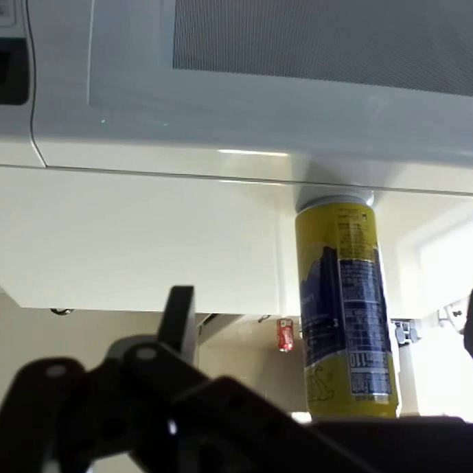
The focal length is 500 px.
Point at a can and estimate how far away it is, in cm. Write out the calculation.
Location: (344, 316)
Edge pixels: (301, 311), (385, 305)
Apparent size = sqrt((385 - 301)^2 + (311 - 305)^2) = 84 px
True size ≈ 5.3 cm
Distance = focal length * true size / apparent size = 500 * 5.3 / 84 = 31.5 cm
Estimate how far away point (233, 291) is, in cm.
56.1
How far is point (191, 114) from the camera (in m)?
0.30
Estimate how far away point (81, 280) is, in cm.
51.1
